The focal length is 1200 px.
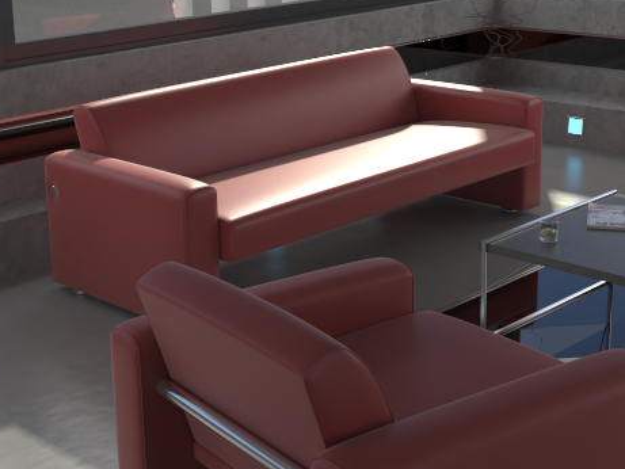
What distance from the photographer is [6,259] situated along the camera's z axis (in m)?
5.82

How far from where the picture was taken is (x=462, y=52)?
8725 mm

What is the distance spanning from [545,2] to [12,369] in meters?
5.24

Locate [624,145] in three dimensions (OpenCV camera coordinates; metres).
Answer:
(2.05, -0.59, 8.03)

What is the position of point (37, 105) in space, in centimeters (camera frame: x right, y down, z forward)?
(-143, -67, 615)

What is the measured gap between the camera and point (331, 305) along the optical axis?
3757 mm

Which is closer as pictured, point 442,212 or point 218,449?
point 218,449

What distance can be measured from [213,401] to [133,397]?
11.8 inches

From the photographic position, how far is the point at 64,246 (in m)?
5.54

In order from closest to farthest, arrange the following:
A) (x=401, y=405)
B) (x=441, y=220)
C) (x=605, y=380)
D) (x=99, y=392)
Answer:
(x=605, y=380) < (x=401, y=405) < (x=99, y=392) < (x=441, y=220)

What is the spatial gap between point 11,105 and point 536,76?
4240mm

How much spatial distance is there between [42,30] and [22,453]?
283 cm

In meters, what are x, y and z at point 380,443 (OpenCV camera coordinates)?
(0.15, 0.47, 2.73)

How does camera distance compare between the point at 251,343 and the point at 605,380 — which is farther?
the point at 605,380

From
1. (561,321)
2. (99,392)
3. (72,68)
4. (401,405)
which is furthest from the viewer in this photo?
(72,68)

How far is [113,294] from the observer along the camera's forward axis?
5.35 metres

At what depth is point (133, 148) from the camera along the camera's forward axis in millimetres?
5579

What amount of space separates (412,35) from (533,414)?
565 cm

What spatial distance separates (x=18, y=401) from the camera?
14.9ft

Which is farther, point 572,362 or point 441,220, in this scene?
point 441,220

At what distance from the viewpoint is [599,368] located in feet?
10.2

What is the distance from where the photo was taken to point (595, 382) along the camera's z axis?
10.0ft

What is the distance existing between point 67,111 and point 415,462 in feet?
13.3
